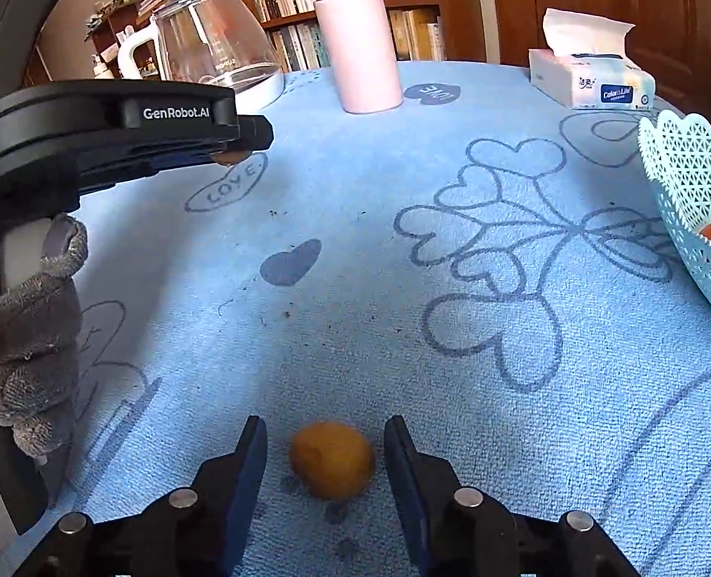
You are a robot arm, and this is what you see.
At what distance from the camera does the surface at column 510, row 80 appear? Looks like 37.6cm.
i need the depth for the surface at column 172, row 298 About 20.2cm from the camera.
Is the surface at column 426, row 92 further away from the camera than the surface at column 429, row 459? yes
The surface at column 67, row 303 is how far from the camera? Approximately 9.7cm.
